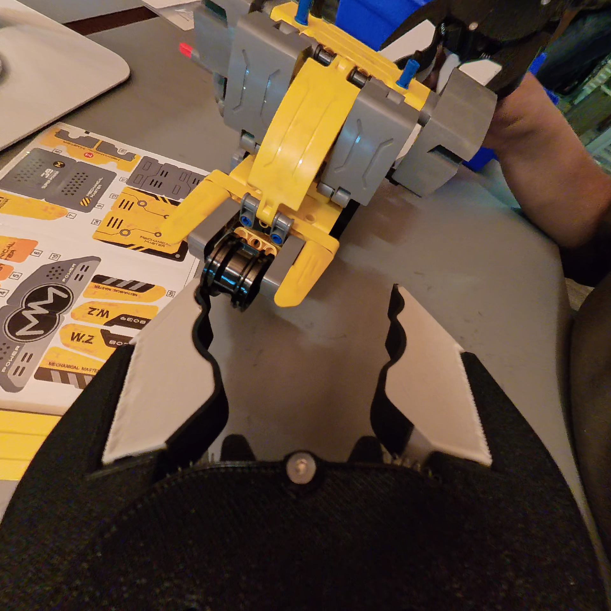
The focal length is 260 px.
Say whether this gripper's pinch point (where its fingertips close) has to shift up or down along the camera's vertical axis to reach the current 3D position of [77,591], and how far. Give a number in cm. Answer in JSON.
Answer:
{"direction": "down", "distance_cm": 5.7}

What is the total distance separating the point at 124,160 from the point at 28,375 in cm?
16.0

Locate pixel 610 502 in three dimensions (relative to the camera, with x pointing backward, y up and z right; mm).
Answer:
(-179, -138, 214)

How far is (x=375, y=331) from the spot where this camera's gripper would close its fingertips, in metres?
0.080

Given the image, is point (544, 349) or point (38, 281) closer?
point (38, 281)

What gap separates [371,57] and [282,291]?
0.355ft

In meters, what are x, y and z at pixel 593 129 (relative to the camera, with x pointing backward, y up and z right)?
(-3.124, 2.147, 3.508)

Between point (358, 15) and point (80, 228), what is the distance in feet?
1.259

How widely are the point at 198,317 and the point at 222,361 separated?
6.4 centimetres

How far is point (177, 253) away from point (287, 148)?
114 mm

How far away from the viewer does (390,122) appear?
94 millimetres

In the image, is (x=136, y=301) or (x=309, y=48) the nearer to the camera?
(x=309, y=48)

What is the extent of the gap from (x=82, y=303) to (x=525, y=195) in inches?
17.74

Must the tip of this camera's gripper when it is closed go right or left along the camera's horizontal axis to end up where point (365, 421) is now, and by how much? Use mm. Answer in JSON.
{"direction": "right", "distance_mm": 39}

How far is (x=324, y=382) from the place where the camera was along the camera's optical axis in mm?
169

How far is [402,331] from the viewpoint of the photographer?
97mm

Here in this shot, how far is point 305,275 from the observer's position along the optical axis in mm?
113

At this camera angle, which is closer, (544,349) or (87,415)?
(87,415)

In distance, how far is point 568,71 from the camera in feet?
4.162

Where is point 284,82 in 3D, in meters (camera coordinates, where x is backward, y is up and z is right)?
(-0.098, 0.085, -0.008)

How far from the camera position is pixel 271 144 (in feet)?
0.322

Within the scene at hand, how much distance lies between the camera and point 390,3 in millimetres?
282

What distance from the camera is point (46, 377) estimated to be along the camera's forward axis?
125 mm

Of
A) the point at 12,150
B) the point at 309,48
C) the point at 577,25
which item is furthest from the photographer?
the point at 577,25

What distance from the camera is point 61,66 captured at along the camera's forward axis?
0.687 feet

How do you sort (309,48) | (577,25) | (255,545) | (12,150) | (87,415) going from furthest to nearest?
1. (577,25)
2. (12,150)
3. (309,48)
4. (87,415)
5. (255,545)

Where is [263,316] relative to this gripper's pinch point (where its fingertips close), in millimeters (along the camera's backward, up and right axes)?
(-23, -22, -29)
